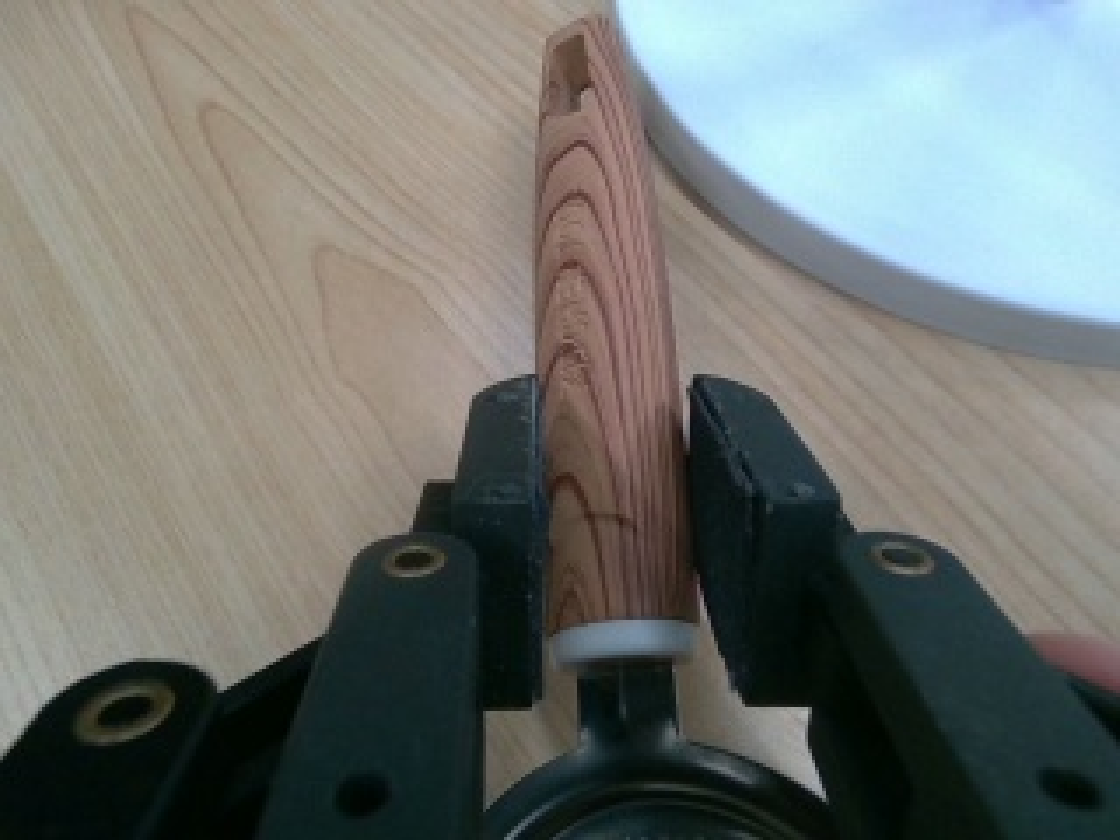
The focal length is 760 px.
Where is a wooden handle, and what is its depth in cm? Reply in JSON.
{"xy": [621, 596], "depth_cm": 8.5}
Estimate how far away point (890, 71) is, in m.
0.17
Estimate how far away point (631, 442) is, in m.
0.09
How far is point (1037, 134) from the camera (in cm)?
15.6
